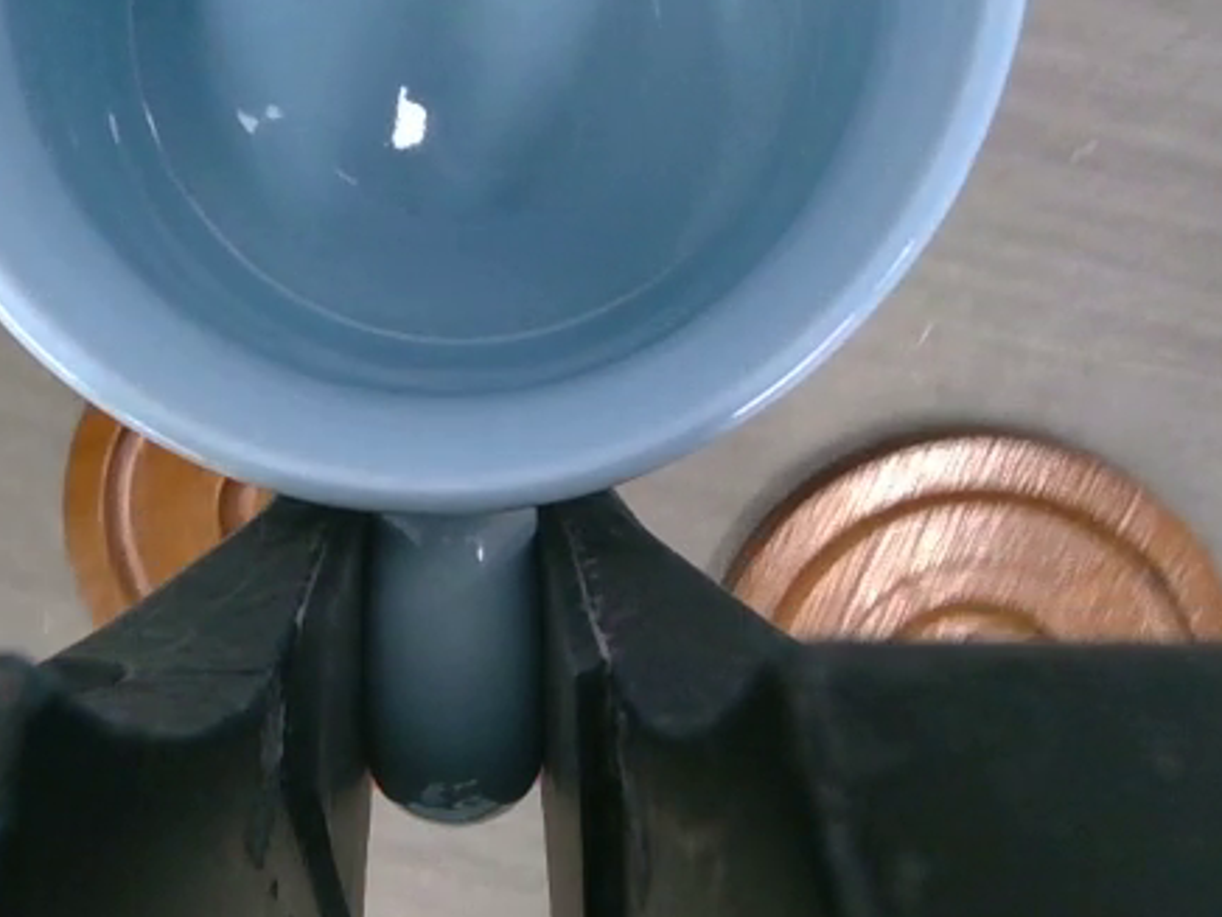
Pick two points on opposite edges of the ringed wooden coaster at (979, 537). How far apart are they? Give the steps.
True size ≈ 8.8 cm
Edge pixels: (752, 538), (1195, 538)
Size in pixels = 1195 - 752 = 443 px
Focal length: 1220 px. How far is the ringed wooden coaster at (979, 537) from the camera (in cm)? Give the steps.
Depth = focal length · true size / size in pixels = 1220 · 8.8 / 443 = 24.2 cm
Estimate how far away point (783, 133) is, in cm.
12.4
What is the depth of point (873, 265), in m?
0.09
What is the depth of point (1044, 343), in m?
0.25
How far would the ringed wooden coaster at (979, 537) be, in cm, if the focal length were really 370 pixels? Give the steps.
Depth = focal length · true size / size in pixels = 370 · 8.8 / 443 = 7.3 cm
